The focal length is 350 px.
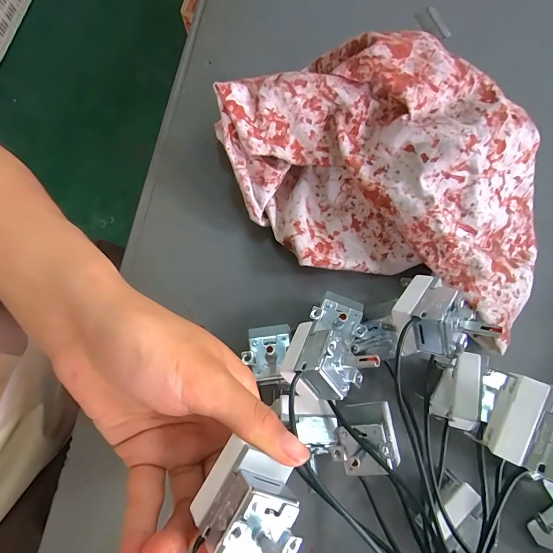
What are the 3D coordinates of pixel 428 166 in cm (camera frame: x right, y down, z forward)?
(9.4, -6.8, 21.4)

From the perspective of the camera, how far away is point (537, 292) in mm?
268

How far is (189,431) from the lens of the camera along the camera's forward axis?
170 mm

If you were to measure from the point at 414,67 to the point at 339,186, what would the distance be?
0.088m

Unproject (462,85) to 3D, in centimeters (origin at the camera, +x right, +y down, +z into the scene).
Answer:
(11.3, -11.6, 21.1)

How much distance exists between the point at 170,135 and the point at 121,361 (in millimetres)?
235

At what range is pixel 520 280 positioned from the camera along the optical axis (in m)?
0.230

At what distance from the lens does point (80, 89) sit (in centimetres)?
165.6

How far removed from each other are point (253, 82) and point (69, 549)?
0.326 m

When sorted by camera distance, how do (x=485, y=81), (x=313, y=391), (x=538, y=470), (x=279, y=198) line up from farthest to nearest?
(x=279, y=198)
(x=485, y=81)
(x=313, y=391)
(x=538, y=470)

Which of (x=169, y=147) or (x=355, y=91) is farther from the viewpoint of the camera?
(x=169, y=147)

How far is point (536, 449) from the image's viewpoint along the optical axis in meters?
0.137

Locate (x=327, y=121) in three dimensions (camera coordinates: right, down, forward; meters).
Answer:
(0.036, -0.108, 0.244)

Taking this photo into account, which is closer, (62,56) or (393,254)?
(393,254)

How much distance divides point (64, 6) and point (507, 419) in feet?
6.818

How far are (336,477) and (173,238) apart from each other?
21.4 centimetres

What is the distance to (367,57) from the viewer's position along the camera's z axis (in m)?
0.212

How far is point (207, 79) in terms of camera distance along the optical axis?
2.290ft

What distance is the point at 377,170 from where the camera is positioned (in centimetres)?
23.4

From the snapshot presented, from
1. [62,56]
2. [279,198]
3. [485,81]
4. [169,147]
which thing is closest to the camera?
[485,81]

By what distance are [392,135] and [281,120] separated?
7.6 cm

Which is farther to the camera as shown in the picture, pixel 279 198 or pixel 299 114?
pixel 279 198

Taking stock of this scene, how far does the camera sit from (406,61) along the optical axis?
21.0 centimetres
